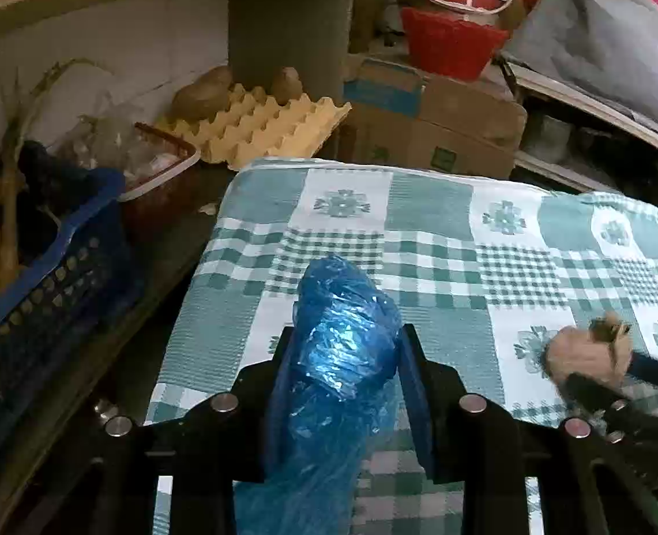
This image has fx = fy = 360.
How much distance separates the camera from point 484,197 in centimetres? Answer in JSON.
=> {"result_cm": 32.5}
closer to camera: point 324,83 or point 594,136? Answer in JSON.
=> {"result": "point 324,83"}
Which is further off, point 63,390 or point 188,130? Answer in JSON.
=> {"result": "point 188,130"}
How far are point 450,91 and point 594,136 from each other in centimetres? Answer in JSON.
=> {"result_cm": 63.2}
